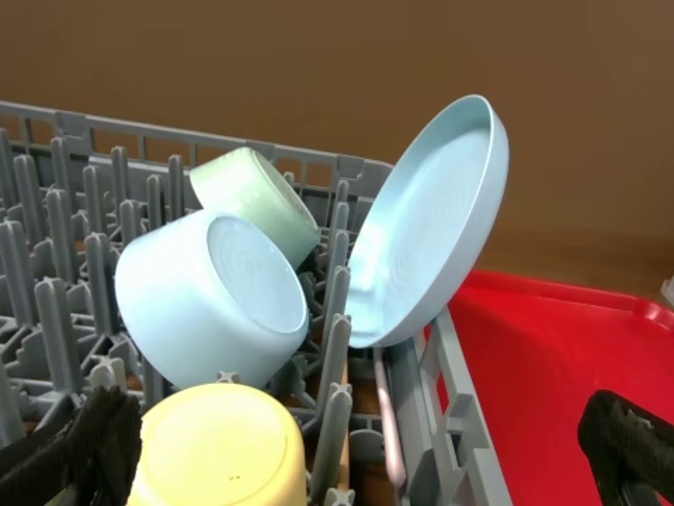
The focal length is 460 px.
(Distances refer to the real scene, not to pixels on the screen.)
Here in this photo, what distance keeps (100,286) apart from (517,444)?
0.299 metres

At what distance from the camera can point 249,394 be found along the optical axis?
0.166 meters

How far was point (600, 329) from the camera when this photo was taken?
441 mm

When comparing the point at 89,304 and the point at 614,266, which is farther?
the point at 614,266

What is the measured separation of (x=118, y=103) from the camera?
56.2 centimetres

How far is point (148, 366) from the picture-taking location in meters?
0.269

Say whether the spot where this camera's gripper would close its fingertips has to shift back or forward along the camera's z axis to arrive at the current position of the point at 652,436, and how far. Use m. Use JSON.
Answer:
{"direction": "back", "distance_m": 0.025}

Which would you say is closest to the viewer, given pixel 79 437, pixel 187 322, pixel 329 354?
pixel 79 437

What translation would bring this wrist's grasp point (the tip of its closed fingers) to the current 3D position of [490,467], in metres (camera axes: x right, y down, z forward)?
(0.055, 0.049, 0.077)

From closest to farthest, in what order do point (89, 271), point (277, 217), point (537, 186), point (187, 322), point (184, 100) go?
point (187, 322) < point (89, 271) < point (277, 217) < point (184, 100) < point (537, 186)

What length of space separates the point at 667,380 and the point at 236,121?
540 millimetres

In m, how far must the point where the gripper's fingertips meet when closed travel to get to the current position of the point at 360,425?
0.209

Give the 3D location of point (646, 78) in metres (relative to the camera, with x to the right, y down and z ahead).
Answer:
(0.407, -0.230, 0.571)

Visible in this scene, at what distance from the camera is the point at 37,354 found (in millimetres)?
295

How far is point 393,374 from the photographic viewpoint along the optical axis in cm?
31.2

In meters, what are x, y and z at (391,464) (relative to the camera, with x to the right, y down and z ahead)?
(0.030, 0.115, 0.245)

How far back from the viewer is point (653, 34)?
0.545 meters

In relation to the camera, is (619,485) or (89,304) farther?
(89,304)

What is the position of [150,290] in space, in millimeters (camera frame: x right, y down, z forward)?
(-91, 18, 230)

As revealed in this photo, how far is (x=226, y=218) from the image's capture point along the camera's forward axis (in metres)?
0.275

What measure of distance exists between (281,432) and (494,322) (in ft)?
1.057

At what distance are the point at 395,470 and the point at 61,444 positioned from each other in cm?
20.4

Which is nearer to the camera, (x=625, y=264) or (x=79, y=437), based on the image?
(x=79, y=437)

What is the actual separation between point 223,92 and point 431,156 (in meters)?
0.313

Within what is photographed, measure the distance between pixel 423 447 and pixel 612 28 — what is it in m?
0.571

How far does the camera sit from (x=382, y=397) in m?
0.284

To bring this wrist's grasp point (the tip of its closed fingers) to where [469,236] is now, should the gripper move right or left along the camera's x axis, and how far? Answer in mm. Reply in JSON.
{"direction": "right", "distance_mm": 62}
